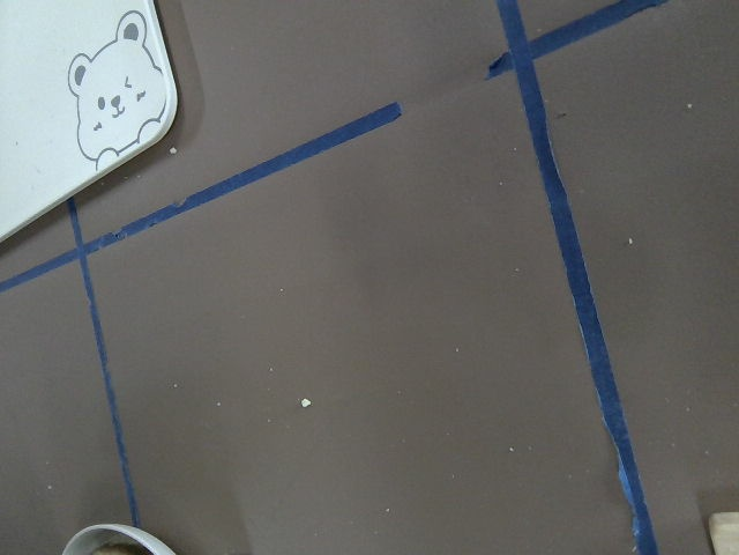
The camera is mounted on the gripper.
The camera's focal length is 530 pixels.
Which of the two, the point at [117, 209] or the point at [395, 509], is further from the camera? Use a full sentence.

In terms of distance to the camera, between the point at [117, 209] and the point at [395, 509] the larger belongs to the point at [117, 209].

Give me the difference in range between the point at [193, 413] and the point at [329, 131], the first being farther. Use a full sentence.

The depth offset of the point at [193, 413] relative to the point at [329, 131] is 7 cm.

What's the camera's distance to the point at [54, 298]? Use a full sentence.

By my estimate, the point at [54, 298] is 49 cm from the camera.

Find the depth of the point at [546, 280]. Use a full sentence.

Seen from the camera, the point at [546, 280] lies at a depth of 28 cm.

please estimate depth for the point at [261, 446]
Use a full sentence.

From where the picture was taken, the point at [261, 446] is about 38 cm away.

